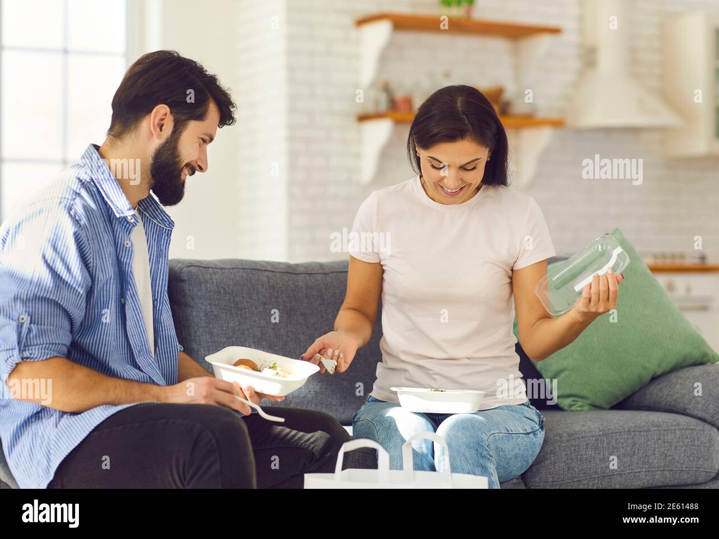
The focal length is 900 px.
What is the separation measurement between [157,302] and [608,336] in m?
1.38

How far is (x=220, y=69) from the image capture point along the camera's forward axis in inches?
191

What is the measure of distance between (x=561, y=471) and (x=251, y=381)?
90cm

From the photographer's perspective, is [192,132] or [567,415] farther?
[567,415]

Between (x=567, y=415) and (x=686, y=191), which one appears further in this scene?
(x=686, y=191)

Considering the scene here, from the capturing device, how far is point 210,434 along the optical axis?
151 cm

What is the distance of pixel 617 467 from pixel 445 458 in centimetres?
88

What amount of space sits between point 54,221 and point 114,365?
0.30m

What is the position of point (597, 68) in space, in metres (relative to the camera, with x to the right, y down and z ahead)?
(1.46, -1.23, 5.55)

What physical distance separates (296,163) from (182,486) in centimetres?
342

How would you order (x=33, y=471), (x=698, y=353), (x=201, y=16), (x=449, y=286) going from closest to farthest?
(x=33, y=471) < (x=449, y=286) < (x=698, y=353) < (x=201, y=16)

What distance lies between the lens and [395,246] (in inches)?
87.7

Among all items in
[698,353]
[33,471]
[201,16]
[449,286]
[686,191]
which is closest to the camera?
[33,471]

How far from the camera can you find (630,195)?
5.78 meters

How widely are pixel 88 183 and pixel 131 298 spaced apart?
9.3 inches

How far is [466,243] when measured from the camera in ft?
7.17

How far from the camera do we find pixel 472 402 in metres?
1.96

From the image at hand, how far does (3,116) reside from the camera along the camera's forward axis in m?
4.53

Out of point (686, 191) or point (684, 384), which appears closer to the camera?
point (684, 384)

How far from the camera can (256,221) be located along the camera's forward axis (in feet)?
16.2

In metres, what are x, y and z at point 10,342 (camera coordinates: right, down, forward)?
(-0.59, 0.12, 1.54)

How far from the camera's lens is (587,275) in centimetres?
209

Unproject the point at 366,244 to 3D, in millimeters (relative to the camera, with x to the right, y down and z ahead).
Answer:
(18, -61, 2240)
